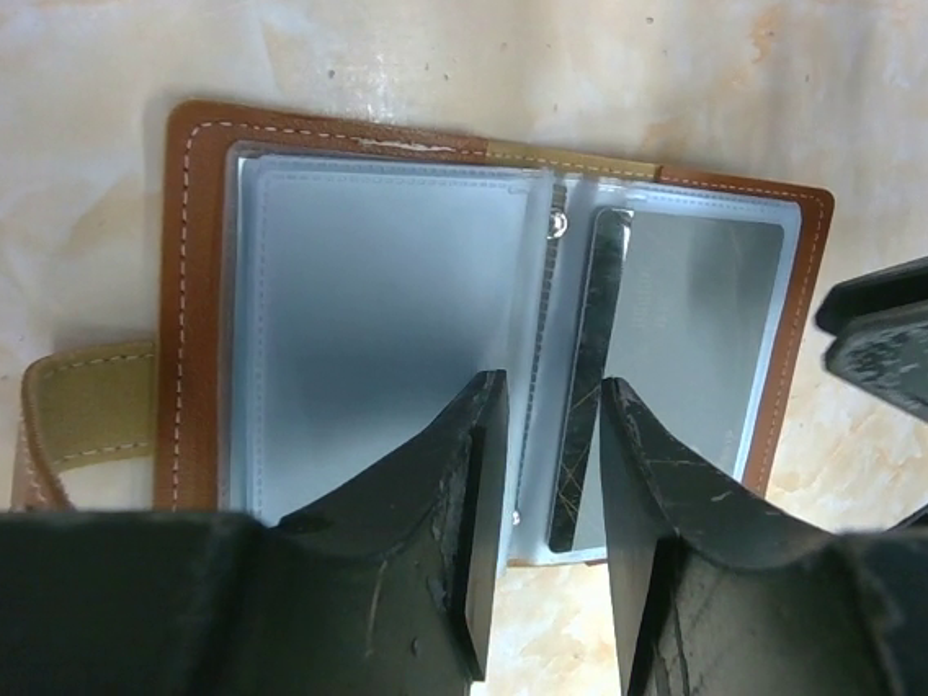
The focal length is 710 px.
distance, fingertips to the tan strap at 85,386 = 8.3 cm
